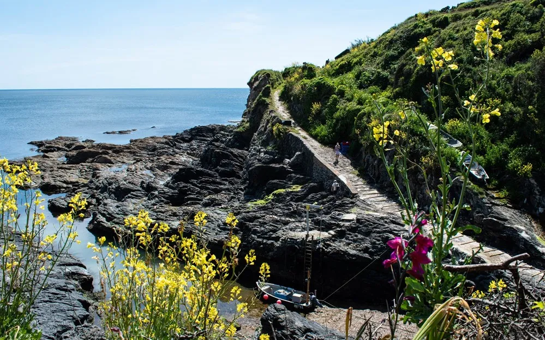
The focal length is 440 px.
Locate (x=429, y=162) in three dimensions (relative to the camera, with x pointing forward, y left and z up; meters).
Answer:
(16.80, -6.00, 0.27)

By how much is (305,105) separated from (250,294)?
57.2 ft

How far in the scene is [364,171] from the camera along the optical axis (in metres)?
21.0

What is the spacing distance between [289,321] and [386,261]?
8.35 m

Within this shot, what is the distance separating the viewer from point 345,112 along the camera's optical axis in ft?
82.5

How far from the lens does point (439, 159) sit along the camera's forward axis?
2.95m

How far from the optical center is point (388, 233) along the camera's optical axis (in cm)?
1545

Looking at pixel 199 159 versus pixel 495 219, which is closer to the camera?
pixel 495 219

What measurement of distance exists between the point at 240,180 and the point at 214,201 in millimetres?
4246

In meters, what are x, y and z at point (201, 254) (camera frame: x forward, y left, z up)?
(3.53, 0.58, -0.68)

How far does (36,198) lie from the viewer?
196 inches

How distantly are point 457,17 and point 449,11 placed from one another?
11.1ft

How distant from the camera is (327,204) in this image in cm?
1894

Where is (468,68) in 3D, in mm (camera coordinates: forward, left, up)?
(22125, -9913, 5122)

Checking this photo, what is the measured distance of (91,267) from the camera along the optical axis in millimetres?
19031

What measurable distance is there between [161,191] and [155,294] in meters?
21.7

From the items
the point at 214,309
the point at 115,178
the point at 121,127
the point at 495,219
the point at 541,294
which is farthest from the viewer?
the point at 121,127

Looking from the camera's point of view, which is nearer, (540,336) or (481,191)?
(540,336)

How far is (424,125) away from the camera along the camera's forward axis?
3.16 m

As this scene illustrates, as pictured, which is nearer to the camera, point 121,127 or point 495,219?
point 495,219

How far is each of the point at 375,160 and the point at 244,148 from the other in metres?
17.2

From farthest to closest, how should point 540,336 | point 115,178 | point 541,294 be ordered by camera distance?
1. point 115,178
2. point 541,294
3. point 540,336

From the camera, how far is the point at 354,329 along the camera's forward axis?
13.0 metres
